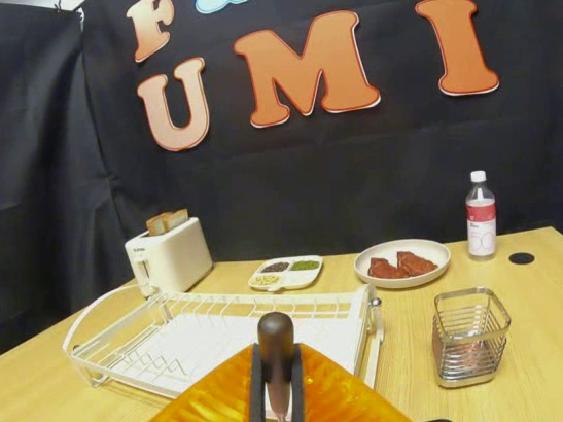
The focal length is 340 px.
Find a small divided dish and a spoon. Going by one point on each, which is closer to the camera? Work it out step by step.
Small divided dish: at (286, 272), depth ≈ 74.1 cm
Spoon: at (275, 331), depth ≈ 11.5 cm
Comparison: 11.5 < 74.1
Closer to the camera: spoon
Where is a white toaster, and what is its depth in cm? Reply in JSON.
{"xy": [169, 253], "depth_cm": 70.9}
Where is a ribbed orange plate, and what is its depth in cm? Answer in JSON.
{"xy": [342, 405], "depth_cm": 8.9}
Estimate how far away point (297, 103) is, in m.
0.818
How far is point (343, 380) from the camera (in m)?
0.106
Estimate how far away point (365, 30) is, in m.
0.694
